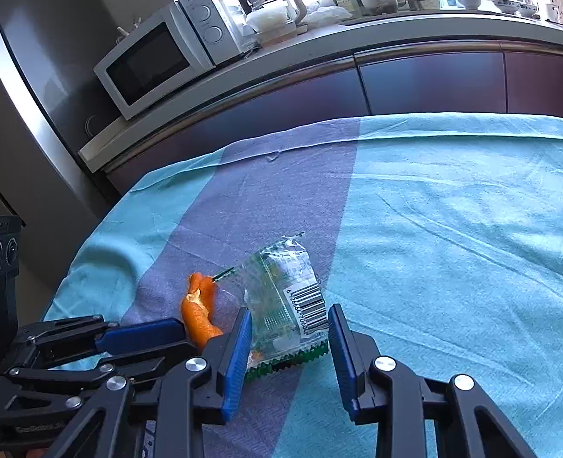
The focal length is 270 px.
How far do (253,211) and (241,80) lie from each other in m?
0.383

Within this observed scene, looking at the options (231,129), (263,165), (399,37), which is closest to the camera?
(263,165)

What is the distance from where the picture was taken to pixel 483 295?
102 mm

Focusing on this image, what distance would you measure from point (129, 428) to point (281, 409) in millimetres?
76

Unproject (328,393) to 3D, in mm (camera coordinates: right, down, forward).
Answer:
(21, 73, 104)

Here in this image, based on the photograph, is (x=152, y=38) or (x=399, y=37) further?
(x=152, y=38)

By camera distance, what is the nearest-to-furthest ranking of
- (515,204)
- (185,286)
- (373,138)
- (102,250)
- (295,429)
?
(295,429)
(515,204)
(185,286)
(373,138)
(102,250)

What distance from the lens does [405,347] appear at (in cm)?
10.4

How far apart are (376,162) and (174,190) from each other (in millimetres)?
250

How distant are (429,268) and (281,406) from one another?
0.103 meters

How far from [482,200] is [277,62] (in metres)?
0.451

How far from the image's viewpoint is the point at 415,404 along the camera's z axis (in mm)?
54

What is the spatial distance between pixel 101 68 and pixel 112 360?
0.927 meters

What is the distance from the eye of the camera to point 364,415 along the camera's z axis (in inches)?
2.38

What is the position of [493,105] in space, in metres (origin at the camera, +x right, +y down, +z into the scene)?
(0.456, -0.281, 0.407)

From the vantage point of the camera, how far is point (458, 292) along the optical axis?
0.359 ft

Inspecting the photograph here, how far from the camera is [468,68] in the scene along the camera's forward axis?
373mm

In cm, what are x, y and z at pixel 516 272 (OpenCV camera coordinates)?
(12.2, 2.0, 9.9)

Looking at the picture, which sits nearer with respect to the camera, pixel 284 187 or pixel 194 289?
pixel 194 289

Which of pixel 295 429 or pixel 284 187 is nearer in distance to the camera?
pixel 295 429

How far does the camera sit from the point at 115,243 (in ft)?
0.959

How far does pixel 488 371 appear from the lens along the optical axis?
0.254 feet

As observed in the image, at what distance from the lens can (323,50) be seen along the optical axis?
420 millimetres
